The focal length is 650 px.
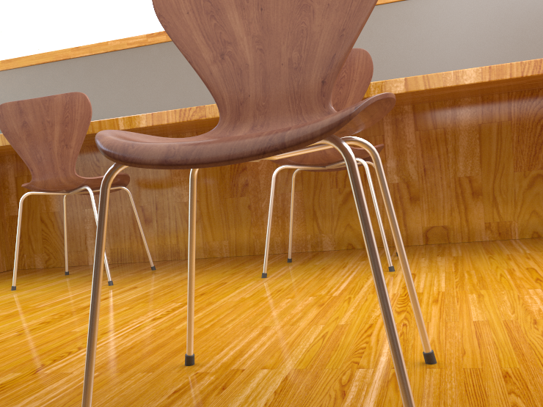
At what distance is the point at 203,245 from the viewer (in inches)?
113

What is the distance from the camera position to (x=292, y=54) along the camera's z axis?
1027 millimetres

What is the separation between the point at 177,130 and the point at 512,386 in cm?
200

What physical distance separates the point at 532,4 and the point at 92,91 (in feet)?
6.19

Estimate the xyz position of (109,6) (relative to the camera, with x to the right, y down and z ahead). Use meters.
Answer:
(-2.69, -3.28, 10.86)

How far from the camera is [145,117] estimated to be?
7.95 ft

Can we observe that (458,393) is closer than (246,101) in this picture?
Yes

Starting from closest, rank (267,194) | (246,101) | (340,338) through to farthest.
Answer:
(246,101)
(340,338)
(267,194)

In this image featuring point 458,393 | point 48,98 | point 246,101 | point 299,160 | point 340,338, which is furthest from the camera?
point 48,98

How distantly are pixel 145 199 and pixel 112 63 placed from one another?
64cm

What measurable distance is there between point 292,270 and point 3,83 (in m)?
1.85

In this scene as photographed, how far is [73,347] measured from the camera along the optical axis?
1.34 m

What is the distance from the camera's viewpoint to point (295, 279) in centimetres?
201

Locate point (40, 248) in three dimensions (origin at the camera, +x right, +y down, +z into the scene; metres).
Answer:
(-1.12, 0.22, 3.09)

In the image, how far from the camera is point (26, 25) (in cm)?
1088

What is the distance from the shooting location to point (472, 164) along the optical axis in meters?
2.57

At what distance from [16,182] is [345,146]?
273cm

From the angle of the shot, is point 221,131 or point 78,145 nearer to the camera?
point 221,131

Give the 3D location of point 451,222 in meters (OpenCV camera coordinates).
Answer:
(0.71, 0.08, 2.60)

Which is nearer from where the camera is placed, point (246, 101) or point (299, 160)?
point (246, 101)

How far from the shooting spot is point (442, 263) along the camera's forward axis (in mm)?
2081

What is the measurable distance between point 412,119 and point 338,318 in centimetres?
141

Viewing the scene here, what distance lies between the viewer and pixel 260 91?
1.03m
